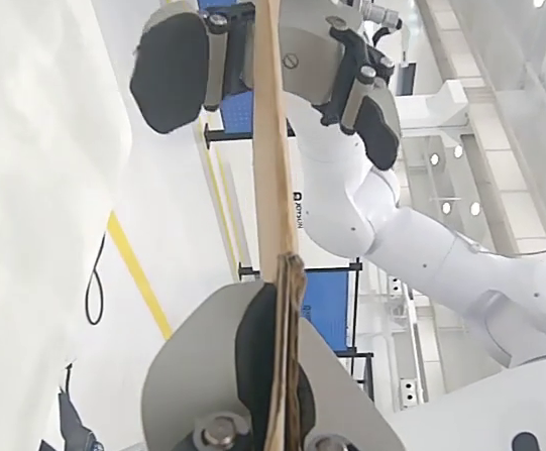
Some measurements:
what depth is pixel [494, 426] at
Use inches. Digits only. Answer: 16.8
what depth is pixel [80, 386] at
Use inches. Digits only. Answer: 63.6
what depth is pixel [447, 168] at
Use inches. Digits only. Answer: 246.8
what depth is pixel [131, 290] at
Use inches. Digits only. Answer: 85.0
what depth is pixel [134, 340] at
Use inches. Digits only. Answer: 83.5
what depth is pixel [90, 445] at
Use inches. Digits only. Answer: 35.9
